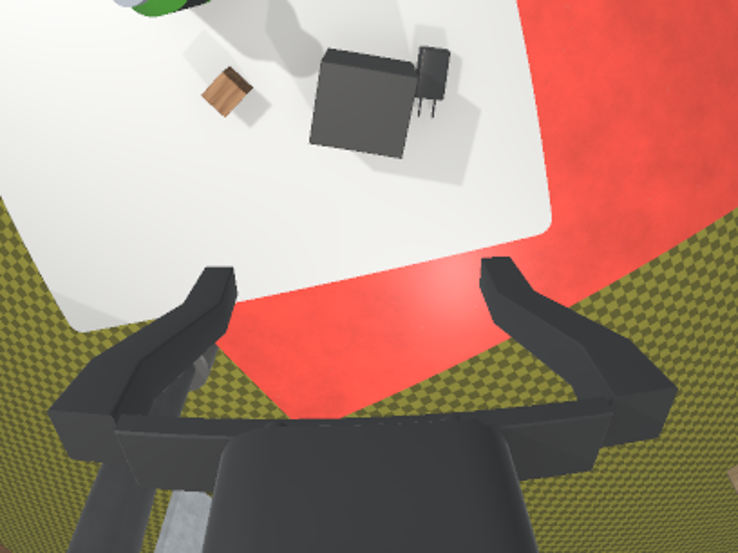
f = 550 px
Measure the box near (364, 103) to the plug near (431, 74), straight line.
about 0.081m
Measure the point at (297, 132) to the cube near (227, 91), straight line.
about 0.081m
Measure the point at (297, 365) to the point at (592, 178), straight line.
about 0.396m
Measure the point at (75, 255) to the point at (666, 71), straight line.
about 0.668m
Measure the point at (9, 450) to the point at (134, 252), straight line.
about 2.196m
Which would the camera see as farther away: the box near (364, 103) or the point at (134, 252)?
the point at (134, 252)
